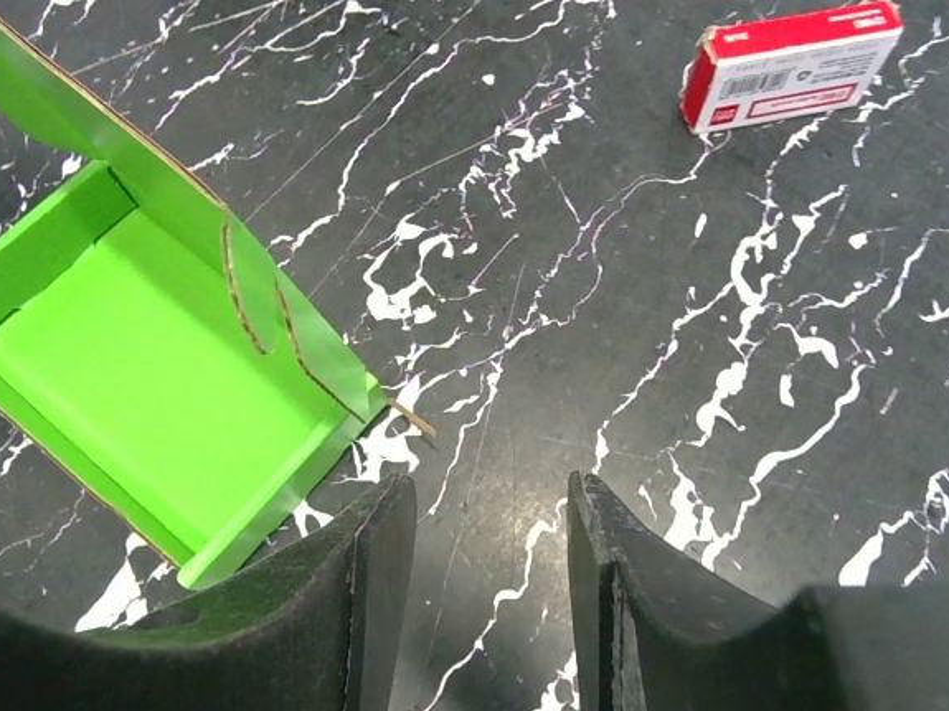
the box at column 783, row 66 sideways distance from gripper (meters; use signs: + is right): +0.101
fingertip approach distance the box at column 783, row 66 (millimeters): 169
